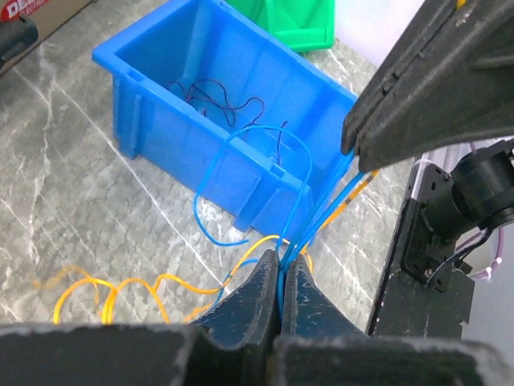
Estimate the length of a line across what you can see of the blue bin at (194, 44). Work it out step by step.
True size ~ 17.3 cm
Edge pixels: (173, 176), (272, 38)
Size in pixels = sqrt((272 - 173)**2 + (176 - 38)**2) = 170 px
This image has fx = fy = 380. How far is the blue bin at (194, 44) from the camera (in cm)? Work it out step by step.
Depth = focal length * true size / size in pixels = 380 * 17.3 / 170 = 38.7 cm
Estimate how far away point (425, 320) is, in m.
0.46
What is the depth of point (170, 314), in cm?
34.0
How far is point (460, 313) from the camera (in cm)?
48.1
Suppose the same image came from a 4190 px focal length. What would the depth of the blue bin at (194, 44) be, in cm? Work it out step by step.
Depth = focal length * true size / size in pixels = 4190 * 17.3 / 170 = 426.4 cm
